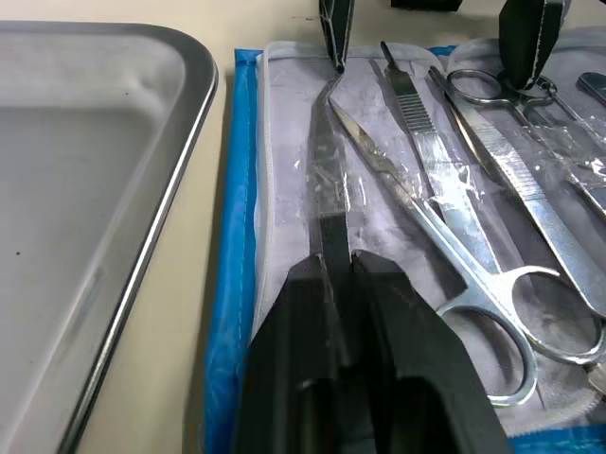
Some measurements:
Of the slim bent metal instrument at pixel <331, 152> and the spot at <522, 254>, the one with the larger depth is the slim bent metal instrument at pixel <331, 152>.
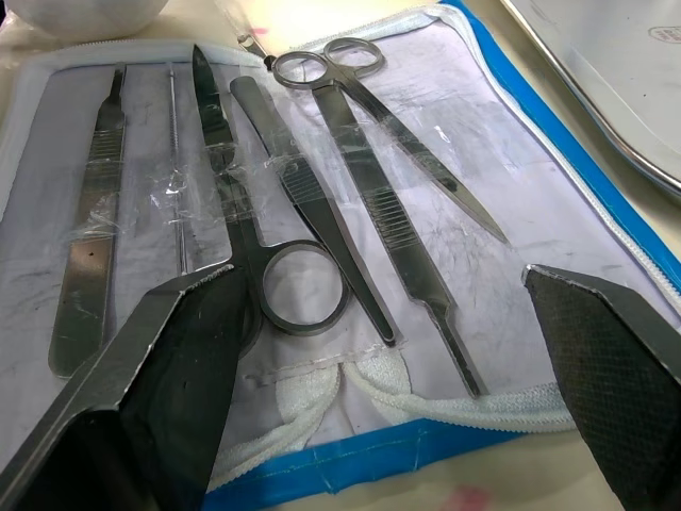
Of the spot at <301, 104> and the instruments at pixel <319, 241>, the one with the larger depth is the spot at <301, 104>.
